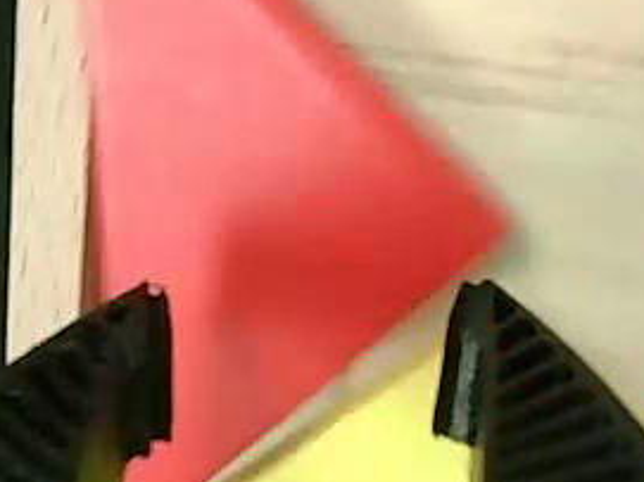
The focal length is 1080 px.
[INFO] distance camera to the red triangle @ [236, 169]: 6 in
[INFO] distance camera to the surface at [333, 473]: 6 in
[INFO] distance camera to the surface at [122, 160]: 6 in
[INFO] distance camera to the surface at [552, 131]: 5 in
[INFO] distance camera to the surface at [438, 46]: 5 in
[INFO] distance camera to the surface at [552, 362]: 5 in
